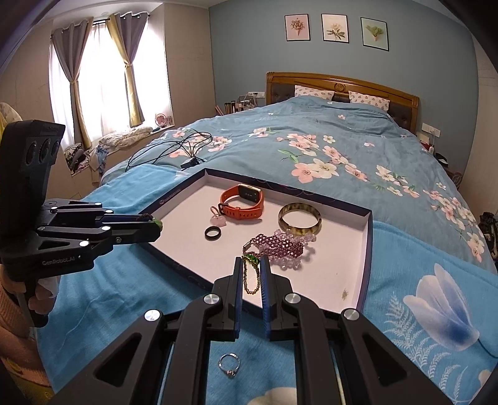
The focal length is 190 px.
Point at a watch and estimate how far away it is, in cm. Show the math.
Pixel: (246, 192)
Opposite edges: (220, 196), (263, 207)
Span in the image = √((263 - 220)² + (207 - 196)²) = 44 px
Actual span ≈ 7.0 cm
Distance from the camera = focal length · actual span / span in the image = 190 · 7.0 / 44 = 30.2 cm
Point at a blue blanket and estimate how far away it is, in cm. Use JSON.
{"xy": [348, 152], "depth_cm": 70.7}
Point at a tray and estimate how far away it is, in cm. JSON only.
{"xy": [332, 276], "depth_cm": 19.3}
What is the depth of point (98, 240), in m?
0.106
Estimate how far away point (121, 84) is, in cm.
156.9
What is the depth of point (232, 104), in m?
2.200
